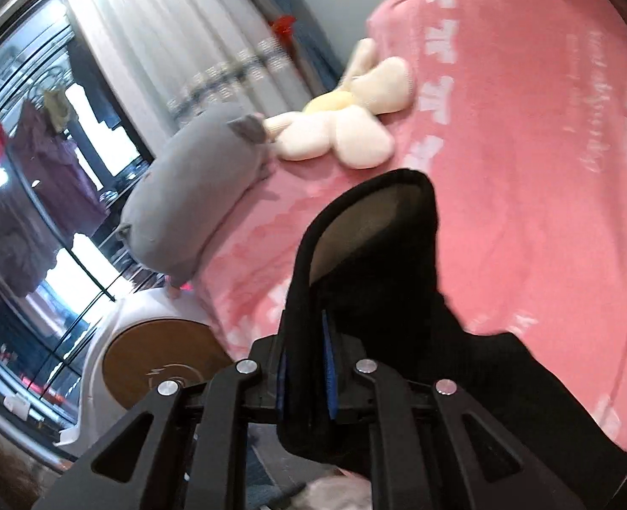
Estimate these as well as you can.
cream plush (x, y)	(341,124)
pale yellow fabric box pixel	no pale yellow fabric box visible
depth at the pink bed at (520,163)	34.6 cm
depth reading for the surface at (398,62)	49.4 cm
